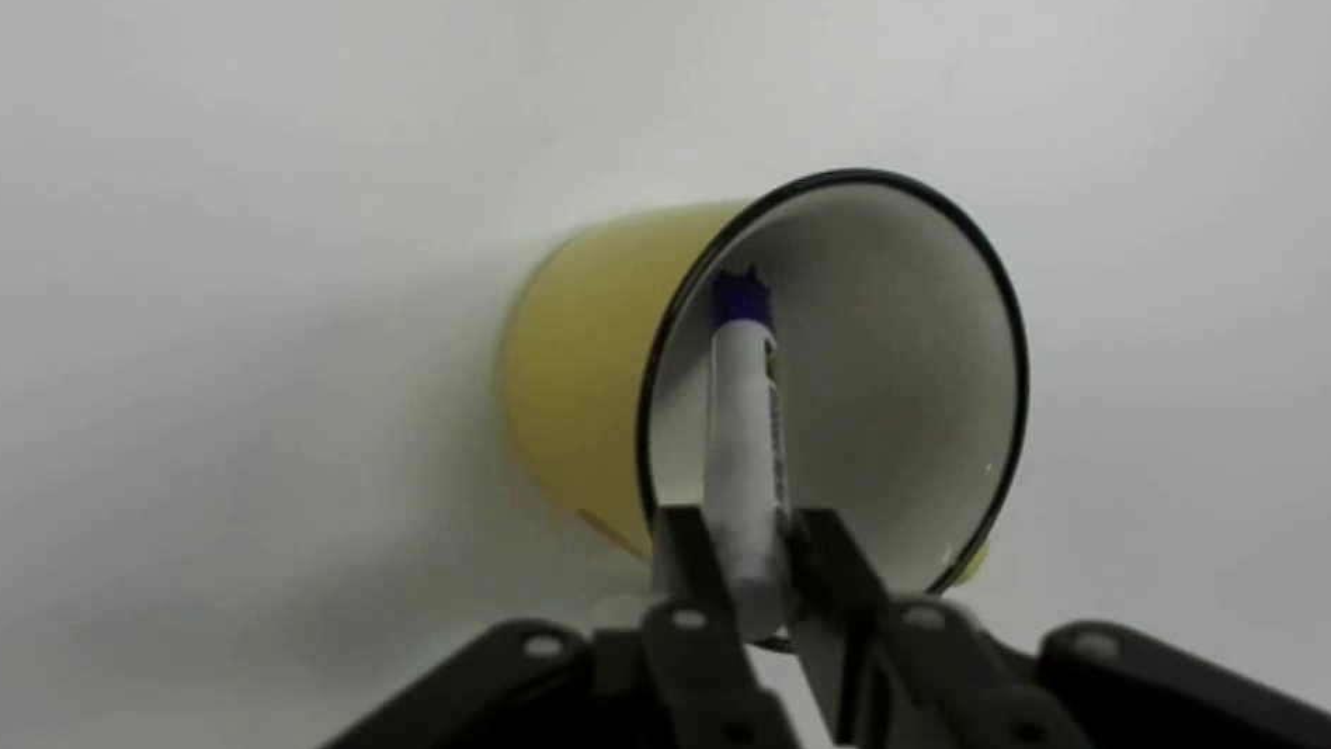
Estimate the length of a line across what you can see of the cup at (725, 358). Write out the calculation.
Actual size ≈ 12.0 cm
Endpoints: (507, 329), (1026, 400)
Apparent size = √((1026 − 507)² + (400 − 329)²) = 524 px
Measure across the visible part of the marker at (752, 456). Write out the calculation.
Actual size ≈ 1.4 cm
Endpoints: (702, 461), (782, 454)
Apparent size = √((782 − 702)² + (461 − 454)²) = 80 px
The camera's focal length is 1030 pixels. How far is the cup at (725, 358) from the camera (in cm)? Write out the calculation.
Distance from the camera = focal length × actual size ÷ apparent size = 1030 × 12.0 ÷ 524 = 23.6 cm
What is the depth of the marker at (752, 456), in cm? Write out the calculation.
Distance from the camera = focal length × actual size ÷ apparent size = 1030 × 1.4 ÷ 80 = 18.0 cm
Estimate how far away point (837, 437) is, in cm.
26.7
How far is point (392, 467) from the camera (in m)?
0.254
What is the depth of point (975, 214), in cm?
31.8
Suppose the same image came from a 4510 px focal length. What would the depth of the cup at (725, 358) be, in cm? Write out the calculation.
Distance from the camera = focal length × actual size ÷ apparent size = 4510 × 12.0 ÷ 524 = 103.3 cm
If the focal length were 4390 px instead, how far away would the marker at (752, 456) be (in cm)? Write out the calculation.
Distance from the camera = focal length × actual size ÷ apparent size = 4390 × 1.4 ÷ 80 = 76.8 cm
